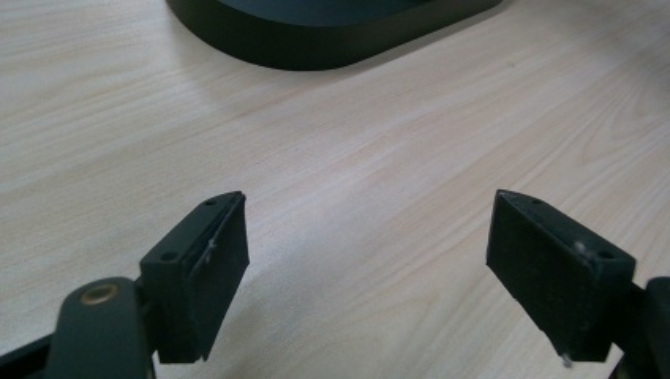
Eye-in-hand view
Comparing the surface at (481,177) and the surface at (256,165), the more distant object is the surface at (481,177).
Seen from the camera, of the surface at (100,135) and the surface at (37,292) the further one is the surface at (100,135).
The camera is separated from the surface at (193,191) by 14.6 centimetres.
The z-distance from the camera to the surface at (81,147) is 14.4 centimetres.
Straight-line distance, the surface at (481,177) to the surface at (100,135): 18.5 centimetres.
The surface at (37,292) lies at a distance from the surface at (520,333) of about 18.7 centimetres.
